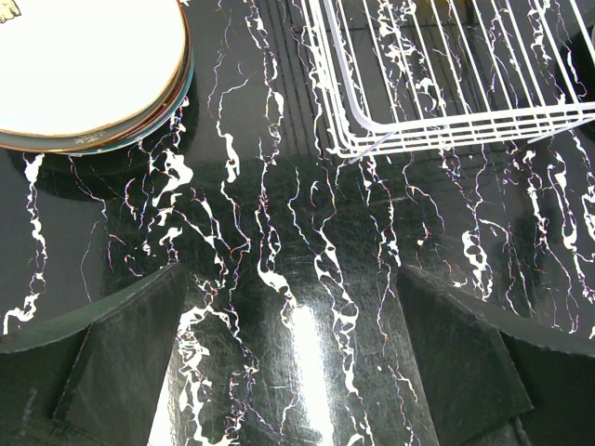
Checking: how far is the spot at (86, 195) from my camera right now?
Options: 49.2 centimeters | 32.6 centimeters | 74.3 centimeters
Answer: 32.6 centimeters
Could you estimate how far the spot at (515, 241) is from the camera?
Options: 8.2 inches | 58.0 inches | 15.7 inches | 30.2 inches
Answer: 15.7 inches
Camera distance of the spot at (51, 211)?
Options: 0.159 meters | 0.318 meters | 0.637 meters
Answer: 0.318 meters
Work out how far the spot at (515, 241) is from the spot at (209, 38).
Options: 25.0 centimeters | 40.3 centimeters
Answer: 40.3 centimeters
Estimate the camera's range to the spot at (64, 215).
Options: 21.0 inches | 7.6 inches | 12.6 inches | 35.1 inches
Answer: 12.6 inches
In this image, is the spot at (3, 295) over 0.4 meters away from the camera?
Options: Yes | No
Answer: No
